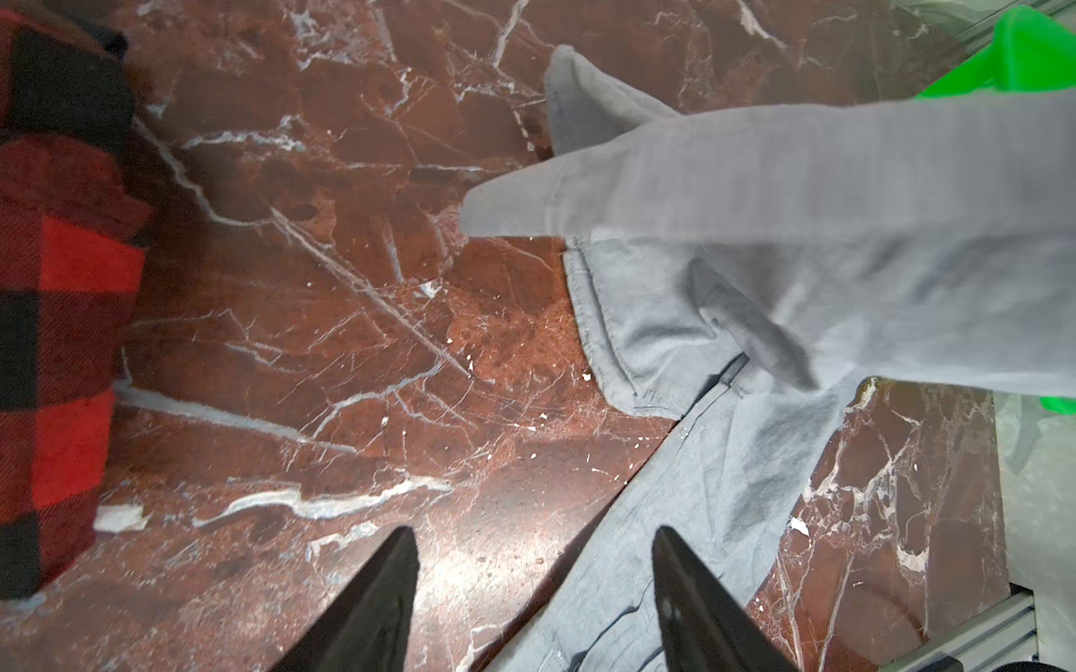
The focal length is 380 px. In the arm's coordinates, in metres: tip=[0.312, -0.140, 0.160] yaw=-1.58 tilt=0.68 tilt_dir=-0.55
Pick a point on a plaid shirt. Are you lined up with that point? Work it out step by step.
Plaid shirt: pixel (87, 204)
Where the gripper would land if it went straight down: (437, 447)
Offset right in the picture: about -0.131 m
Offset up in the picture: about 0.097 m
Picture right, in the arm's axes = (cos(yaw), sin(yaw)) = (cos(-1.58), sin(-1.58)) = (-0.009, -1.000)
Picture up, in the arm's axes = (-sin(yaw), cos(yaw)) = (1.000, -0.009)
Move = offset right * picture right + offset up * picture up = -0.131 * (-0.009, -1.000) + 0.097 * (1.000, -0.009) = (0.098, 0.130) m
Target = tip + move = (0.312, -0.140) + (0.098, 0.130) = (0.410, -0.010) m
Distance to move = sqrt(0.098^2 + 0.130^2) = 0.163 m
Lined up (within 0.02 m)? 0.163 >= 0.02, so no
